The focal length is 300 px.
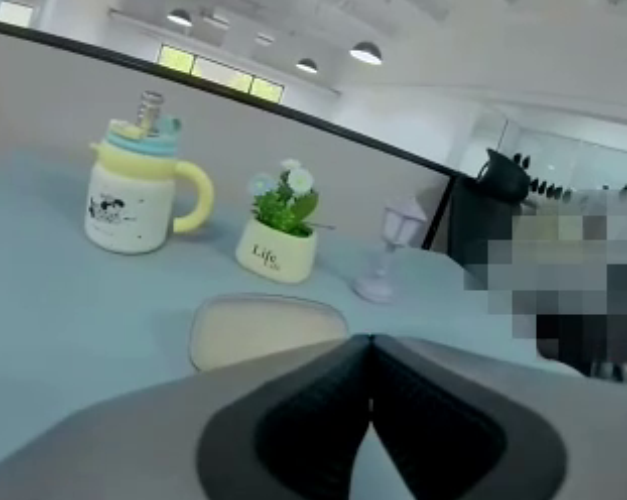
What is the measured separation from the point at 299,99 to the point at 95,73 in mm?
5438

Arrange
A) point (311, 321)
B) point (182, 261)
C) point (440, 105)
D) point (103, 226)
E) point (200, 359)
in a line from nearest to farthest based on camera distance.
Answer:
point (200, 359) → point (311, 321) → point (103, 226) → point (182, 261) → point (440, 105)

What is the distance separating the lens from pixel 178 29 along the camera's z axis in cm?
458.8

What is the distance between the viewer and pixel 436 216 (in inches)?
44.58

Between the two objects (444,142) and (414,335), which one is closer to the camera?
(414,335)

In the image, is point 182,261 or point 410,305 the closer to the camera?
point 182,261

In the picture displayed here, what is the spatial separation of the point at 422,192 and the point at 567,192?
4592 mm

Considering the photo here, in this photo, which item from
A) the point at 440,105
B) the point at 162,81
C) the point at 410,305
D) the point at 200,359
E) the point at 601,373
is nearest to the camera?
the point at 601,373

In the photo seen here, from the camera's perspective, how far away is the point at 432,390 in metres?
0.08

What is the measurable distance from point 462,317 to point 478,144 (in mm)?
5002

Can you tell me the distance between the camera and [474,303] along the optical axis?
2.058 ft

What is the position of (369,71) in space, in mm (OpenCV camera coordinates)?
(999, -3350, 4995)

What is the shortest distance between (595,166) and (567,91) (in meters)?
1.78

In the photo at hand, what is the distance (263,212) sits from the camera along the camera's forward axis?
1.515 feet

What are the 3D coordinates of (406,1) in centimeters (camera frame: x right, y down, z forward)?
(131.7, -376.7, 348.7)

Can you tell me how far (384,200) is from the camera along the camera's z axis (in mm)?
1003

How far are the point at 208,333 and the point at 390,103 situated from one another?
5.48 metres

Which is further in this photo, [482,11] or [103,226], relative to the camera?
[482,11]

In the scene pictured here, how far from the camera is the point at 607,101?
2026 mm

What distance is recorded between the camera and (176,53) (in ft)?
15.62

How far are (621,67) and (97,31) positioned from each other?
7.71 m

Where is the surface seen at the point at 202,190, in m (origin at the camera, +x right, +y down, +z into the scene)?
(-0.165, -0.083, 0.438)

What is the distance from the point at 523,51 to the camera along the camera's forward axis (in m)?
2.79
